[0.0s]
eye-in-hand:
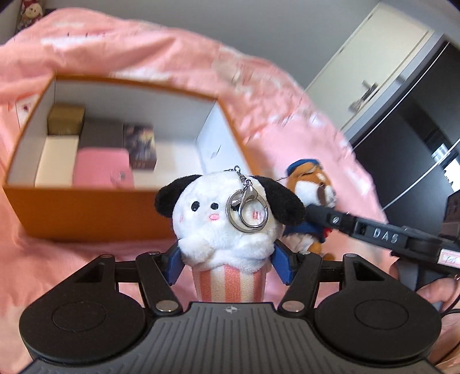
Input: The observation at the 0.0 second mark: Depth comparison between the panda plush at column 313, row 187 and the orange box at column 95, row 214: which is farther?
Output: the panda plush
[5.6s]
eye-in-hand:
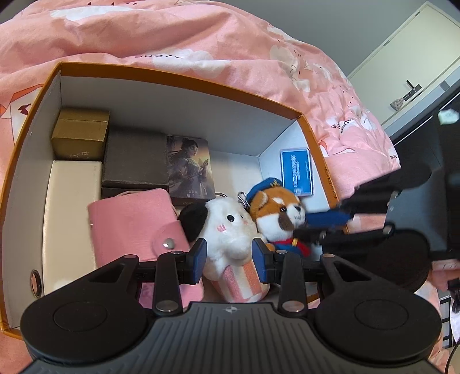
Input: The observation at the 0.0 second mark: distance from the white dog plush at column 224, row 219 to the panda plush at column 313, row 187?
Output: 14.4 cm
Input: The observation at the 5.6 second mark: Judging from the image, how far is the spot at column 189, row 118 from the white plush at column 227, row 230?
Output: 13.8 cm
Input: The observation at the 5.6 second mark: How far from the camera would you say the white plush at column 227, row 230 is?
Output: 18.9 cm
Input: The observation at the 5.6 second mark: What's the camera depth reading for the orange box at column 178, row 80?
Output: 18.7 cm
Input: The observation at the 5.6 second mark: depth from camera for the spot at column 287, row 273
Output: 8.2 cm
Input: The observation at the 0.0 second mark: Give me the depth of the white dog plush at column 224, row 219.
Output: 11.6 cm
